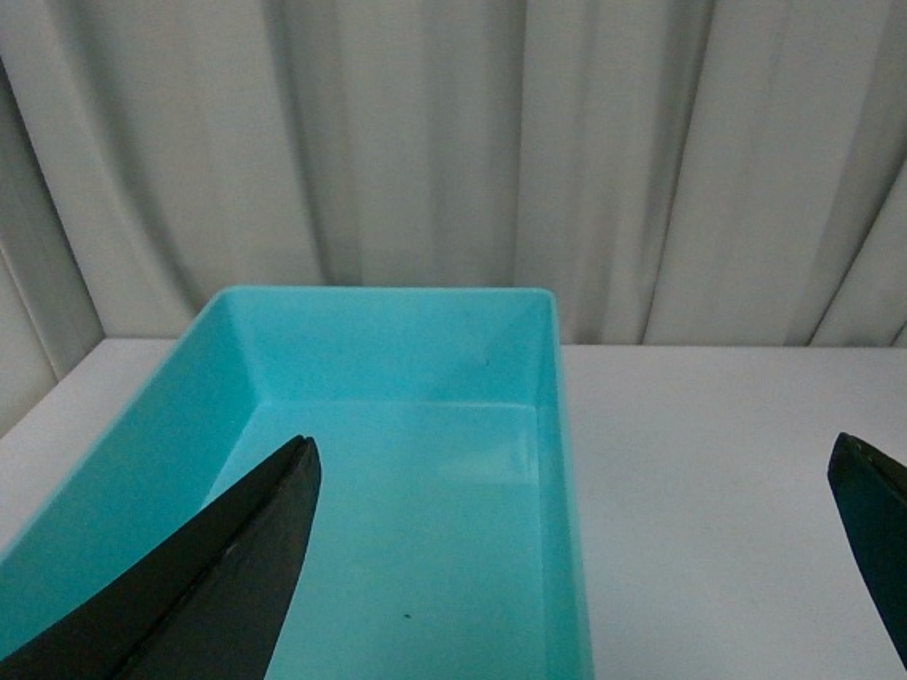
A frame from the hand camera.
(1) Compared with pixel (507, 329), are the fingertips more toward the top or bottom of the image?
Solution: bottom
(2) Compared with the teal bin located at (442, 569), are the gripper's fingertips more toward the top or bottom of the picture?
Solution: top
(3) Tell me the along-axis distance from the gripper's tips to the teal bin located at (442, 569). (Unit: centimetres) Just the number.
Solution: 16.6
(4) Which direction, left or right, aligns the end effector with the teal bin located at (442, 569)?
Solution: left
